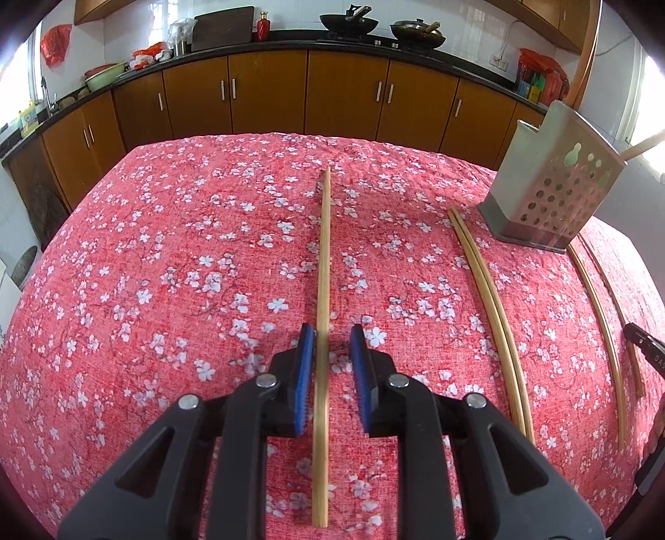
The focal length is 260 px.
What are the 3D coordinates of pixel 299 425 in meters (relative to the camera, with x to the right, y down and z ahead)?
(-0.010, 0.047, 0.067)

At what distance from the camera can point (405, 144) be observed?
1.217m

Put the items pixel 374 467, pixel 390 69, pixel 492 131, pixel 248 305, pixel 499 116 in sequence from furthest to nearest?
pixel 492 131
pixel 499 116
pixel 390 69
pixel 248 305
pixel 374 467

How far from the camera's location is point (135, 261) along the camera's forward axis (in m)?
0.145

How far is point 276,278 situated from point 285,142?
0.198 metres

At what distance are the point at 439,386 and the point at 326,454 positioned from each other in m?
0.067

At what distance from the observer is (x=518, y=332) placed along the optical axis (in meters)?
0.139

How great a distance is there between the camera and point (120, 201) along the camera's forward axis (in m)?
0.187

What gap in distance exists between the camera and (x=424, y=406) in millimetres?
65

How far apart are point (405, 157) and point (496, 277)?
17.9 cm

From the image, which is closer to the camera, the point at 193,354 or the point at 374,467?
the point at 374,467

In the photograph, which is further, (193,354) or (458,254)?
(458,254)

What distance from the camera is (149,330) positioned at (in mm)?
117

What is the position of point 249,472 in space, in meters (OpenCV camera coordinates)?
(-0.019, 0.045, 0.042)

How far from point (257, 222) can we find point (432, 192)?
168 mm

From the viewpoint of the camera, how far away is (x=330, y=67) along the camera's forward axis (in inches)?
34.92

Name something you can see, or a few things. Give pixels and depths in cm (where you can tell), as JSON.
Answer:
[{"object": "grey perforated utensil holder", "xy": [557, 195]}, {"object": "red floral tablecloth", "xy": [166, 270], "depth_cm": 14.3}, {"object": "bamboo chopstick", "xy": [323, 270], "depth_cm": 15.4}]

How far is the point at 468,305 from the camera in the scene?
15.0cm
